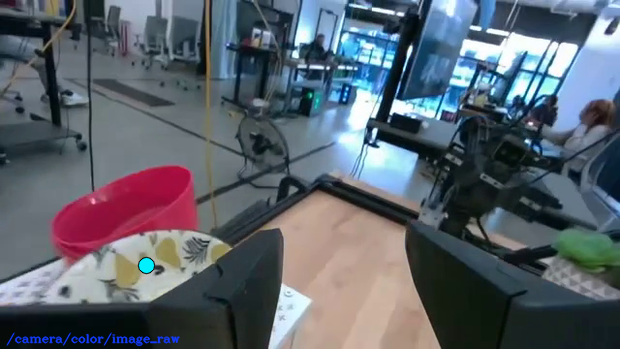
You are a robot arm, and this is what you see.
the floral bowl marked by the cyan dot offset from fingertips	left 13.2 cm; down 8.3 cm; forward 9.6 cm
